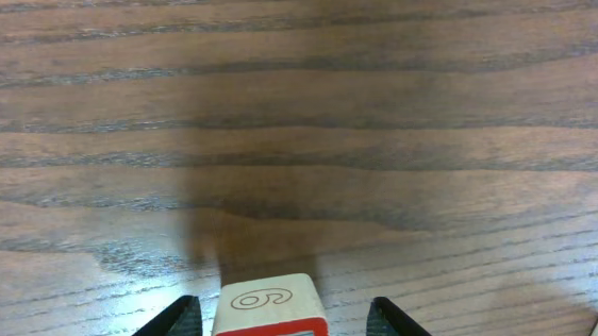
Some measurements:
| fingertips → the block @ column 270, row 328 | 12 millimetres |
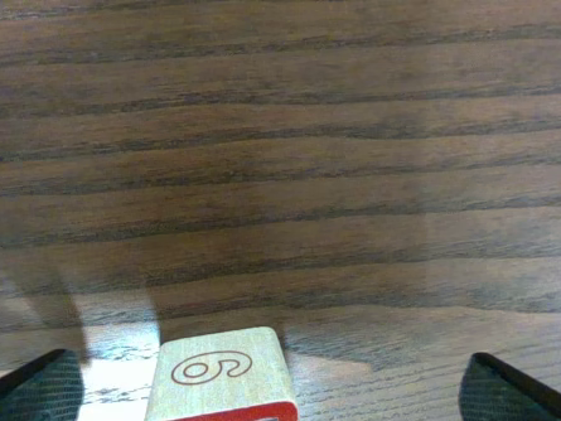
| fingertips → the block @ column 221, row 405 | 19 millimetres |
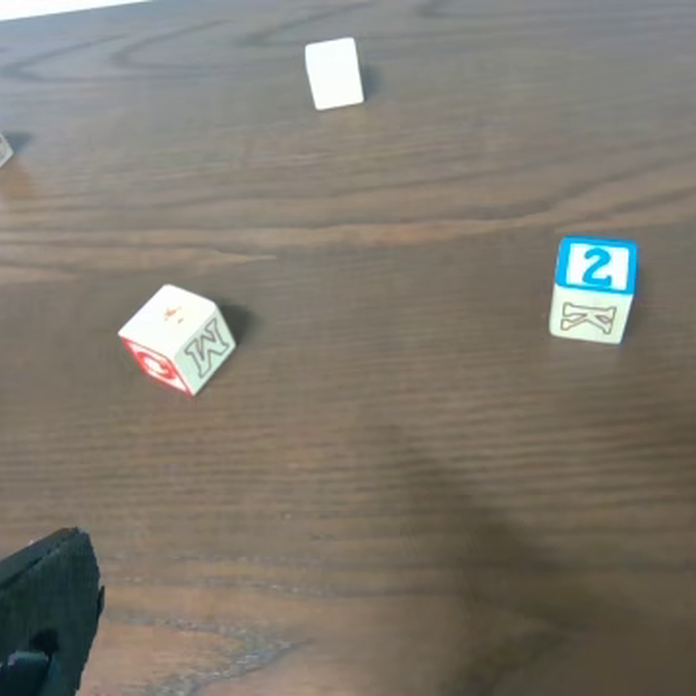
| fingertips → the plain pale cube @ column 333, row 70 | 358 millimetres |
